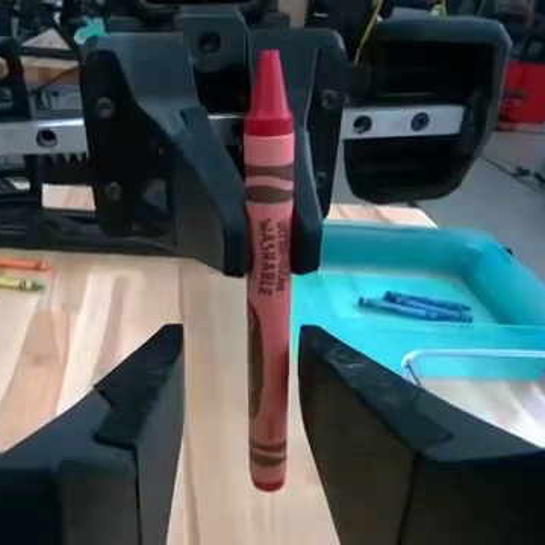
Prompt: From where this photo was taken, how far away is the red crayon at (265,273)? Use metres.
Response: Approximately 0.093 m.

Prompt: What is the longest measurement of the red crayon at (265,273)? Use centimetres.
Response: Approximately 9.3 cm.

